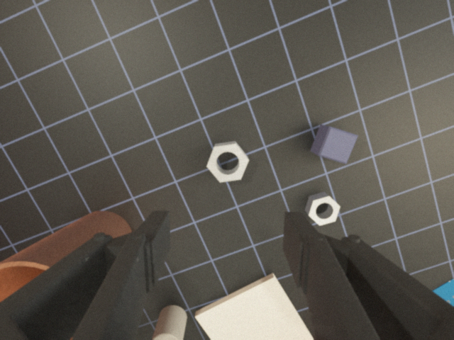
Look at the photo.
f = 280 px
Pick the farther one: the tile near column 254, row 315 or the block near column 333, row 144.

The tile

So how far away from us is the nut near column 231, row 173 in this picture in centimetres?

25.0 centimetres

For this image, is the cylinder near column 170, row 323 less than 10 centimetres away from the camera? Reply YES or NO.

NO

What is the true 3D distance from the block near column 333, row 144 to the cylinder near column 170, row 323 in centimetres?

22.7 centimetres

Looking at this photo, would you say the spot at column 242, row 310 is nearer to the camera than the spot at column 159, row 118? Reply YES or NO.

NO

Estimate the distance from the camera to the spot at column 413, row 151. In centimetres, please.

25.9 centimetres

Depth of the spot at column 65, row 157 from the viewer in centimetres?

26.0 centimetres

What is the distance between the camera and the spot at column 378, row 155 in centimetres?

25.9 centimetres

